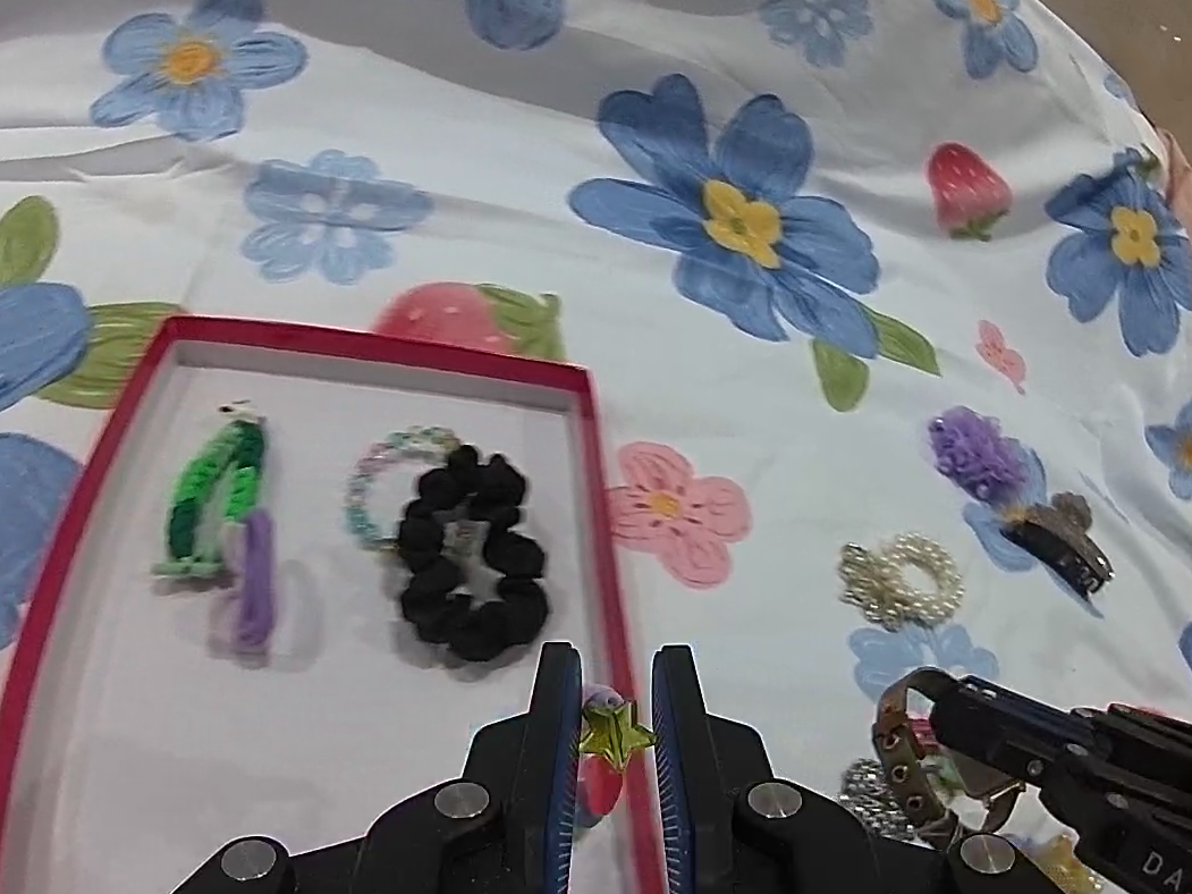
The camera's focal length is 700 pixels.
Q1. how far is the black scrunchie at <465, 487> from the red-rimmed white tray at <137, 748> in real life
Answer in mm. Answer in JSON.
A1. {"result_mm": 157}

Q2. Grasp planning: width of the black scrunchie in mm? Answer in JSON.
A2. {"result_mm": 53}

